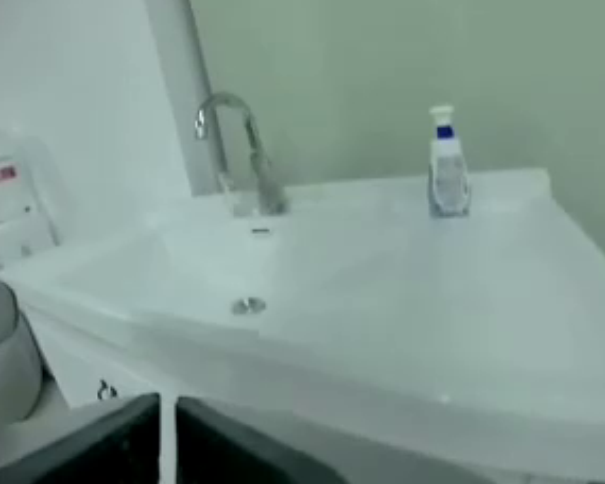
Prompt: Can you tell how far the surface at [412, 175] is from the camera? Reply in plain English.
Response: Relative to the camera, the surface at [412, 175] sits at a depth of 74.4 centimetres.

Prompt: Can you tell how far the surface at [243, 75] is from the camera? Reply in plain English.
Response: Relative to the camera, the surface at [243, 75] sits at a depth of 78.7 centimetres.

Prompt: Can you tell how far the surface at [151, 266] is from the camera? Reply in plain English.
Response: Relative to the camera, the surface at [151, 266] sits at a depth of 67.9 centimetres.

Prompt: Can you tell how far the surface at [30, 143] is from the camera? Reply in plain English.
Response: Relative to the camera, the surface at [30, 143] sits at a depth of 102.9 centimetres.

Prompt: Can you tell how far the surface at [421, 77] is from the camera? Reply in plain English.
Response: Relative to the camera, the surface at [421, 77] sits at a depth of 66.5 centimetres.

